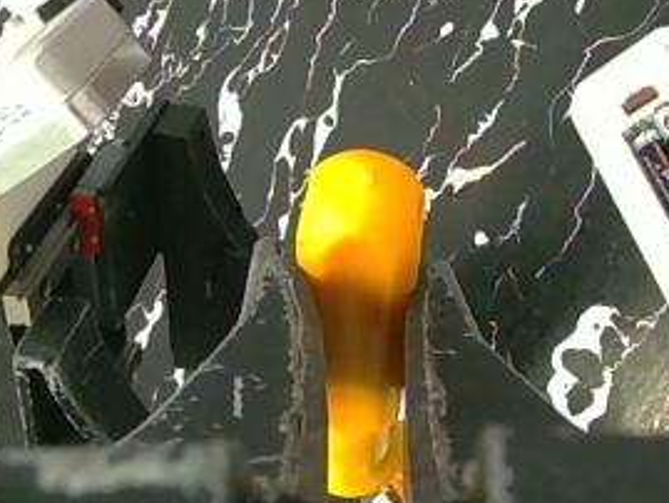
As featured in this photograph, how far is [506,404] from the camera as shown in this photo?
91mm

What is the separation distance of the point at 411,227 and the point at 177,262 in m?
0.220

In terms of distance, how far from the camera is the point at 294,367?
0.334 ft

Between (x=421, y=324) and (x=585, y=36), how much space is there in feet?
0.843

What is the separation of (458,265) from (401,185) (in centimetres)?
24.3

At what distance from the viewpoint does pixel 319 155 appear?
0.417 metres

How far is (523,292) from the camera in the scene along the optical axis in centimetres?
34.1

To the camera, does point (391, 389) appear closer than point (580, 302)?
Yes

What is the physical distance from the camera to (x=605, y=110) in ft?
1.026

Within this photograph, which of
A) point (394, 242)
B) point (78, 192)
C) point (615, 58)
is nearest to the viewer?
point (394, 242)

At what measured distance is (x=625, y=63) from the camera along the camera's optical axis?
0.313 metres

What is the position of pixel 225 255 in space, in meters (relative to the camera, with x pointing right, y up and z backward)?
(-0.036, -0.001, -0.325)

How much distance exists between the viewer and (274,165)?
433 millimetres

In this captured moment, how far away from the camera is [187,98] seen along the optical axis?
19.00 inches

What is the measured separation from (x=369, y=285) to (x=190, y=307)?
227 mm

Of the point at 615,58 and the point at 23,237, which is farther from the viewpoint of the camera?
the point at 615,58

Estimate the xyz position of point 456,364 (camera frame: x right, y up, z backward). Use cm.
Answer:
(1.3, -1.2, -10.2)

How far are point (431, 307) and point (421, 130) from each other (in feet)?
0.889

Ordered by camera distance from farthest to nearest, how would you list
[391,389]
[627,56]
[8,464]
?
1. [627,56]
2. [391,389]
3. [8,464]

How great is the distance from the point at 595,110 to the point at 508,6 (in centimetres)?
7.5

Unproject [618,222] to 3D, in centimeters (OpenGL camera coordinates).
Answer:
(9.5, 1.0, -32.3)

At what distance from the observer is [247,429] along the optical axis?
0.289ft
